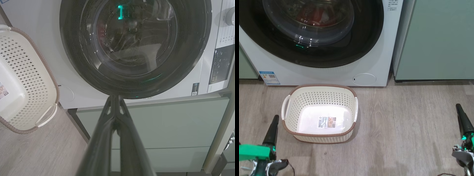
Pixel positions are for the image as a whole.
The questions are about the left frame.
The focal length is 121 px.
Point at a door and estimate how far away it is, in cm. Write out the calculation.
Position in the image: (72, 49)
Edge pixels: (65, 49), (204, 49)
Apparent size = 204 − 65 = 139 px
True size ≈ 48.9 cm
Distance = focal length × true size / apparent size = 121 × 48.9 / 139 = 42.6 cm
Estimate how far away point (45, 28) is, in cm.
44.9
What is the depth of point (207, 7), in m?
0.34
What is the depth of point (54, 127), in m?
0.65
